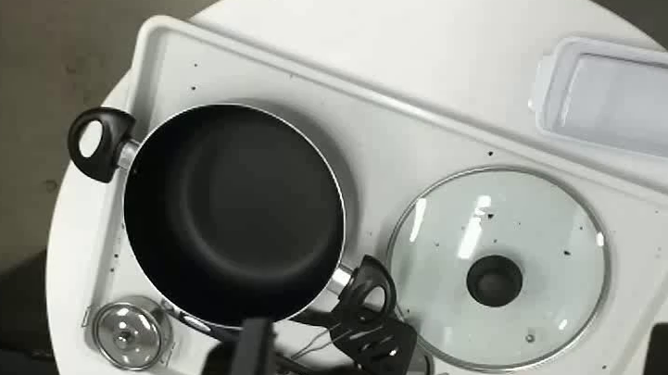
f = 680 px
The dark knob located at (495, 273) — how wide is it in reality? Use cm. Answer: 6.0
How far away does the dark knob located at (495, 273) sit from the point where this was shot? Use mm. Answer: 747
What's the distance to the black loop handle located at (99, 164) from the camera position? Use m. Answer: 0.750
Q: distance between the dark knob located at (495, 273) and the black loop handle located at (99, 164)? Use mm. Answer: 452
